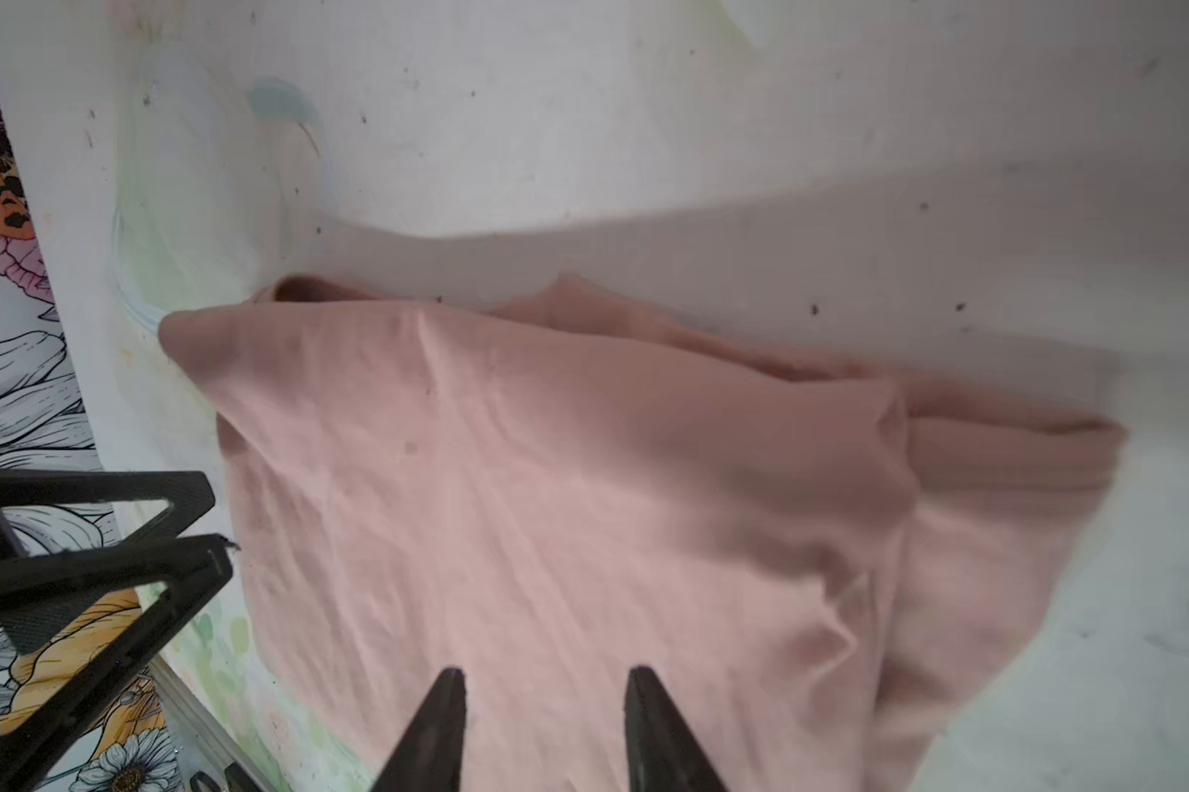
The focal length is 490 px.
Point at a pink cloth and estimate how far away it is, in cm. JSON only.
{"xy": [545, 493], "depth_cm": 12.5}
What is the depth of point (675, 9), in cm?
11.4
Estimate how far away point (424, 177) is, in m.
0.167
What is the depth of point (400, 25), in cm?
15.7
